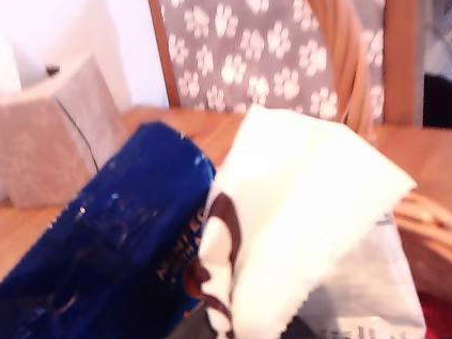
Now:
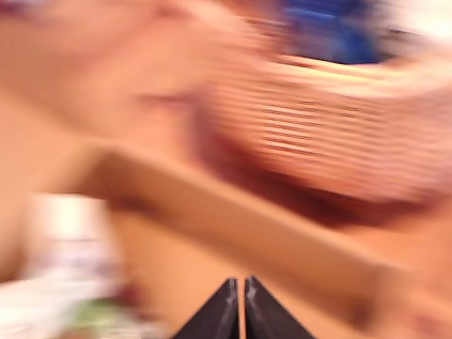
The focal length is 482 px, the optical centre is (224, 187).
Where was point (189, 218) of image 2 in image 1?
out of view
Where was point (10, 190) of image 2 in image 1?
out of view
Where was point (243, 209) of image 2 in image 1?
out of view
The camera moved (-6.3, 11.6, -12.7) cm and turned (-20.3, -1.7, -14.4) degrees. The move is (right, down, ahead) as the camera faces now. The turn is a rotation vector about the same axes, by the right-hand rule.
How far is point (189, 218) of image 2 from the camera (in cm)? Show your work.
Same point in image 1: out of view, so can't triangulate
Depth: about 31.6 cm
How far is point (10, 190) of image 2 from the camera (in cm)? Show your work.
Same point in image 1: out of view, so can't triangulate
Depth: about 29.0 cm
